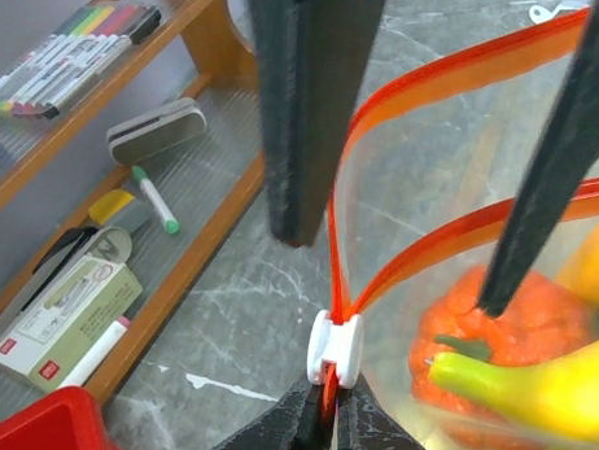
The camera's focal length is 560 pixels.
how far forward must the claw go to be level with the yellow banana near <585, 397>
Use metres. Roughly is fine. 0.01 m
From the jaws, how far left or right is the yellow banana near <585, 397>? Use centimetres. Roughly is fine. right: 8 cm
